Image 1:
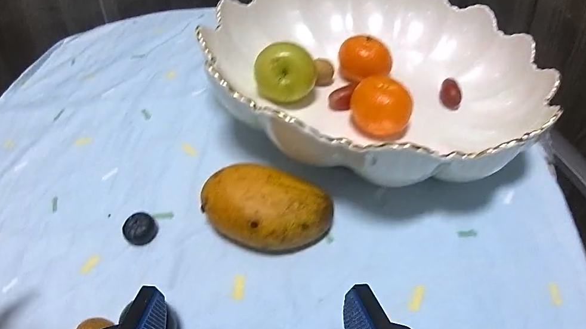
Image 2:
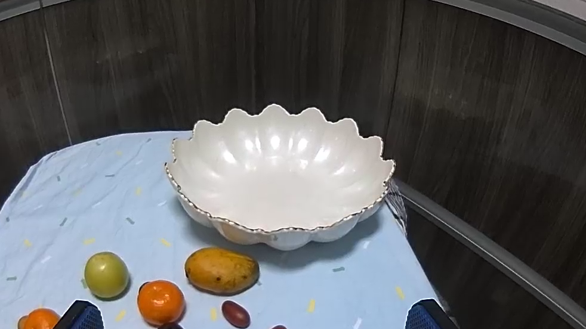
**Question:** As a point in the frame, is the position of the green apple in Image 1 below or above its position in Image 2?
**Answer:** above

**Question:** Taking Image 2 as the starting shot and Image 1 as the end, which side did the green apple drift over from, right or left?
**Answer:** left

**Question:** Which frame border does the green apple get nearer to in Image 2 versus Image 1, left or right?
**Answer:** left

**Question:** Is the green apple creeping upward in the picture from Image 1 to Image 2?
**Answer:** no

